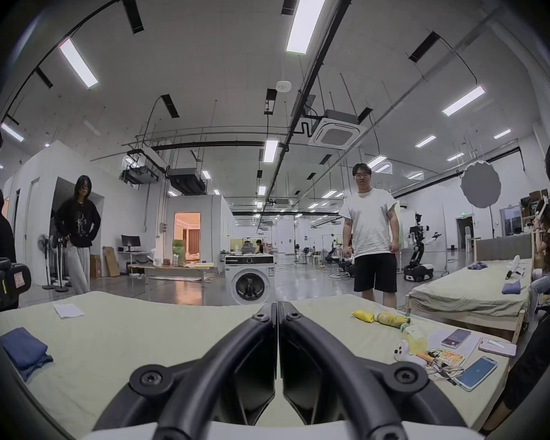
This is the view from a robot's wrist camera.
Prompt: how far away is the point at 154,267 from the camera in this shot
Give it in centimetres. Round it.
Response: That's 166 cm.

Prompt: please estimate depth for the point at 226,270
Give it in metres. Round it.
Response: 2.03 m.

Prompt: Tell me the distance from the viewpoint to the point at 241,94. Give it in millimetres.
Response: That's 4490 mm.

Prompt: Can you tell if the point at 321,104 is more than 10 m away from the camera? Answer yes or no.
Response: No.

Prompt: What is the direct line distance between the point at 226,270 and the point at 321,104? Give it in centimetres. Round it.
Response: Somewhere around 550 cm.

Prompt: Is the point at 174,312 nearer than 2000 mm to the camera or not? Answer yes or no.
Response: Yes.

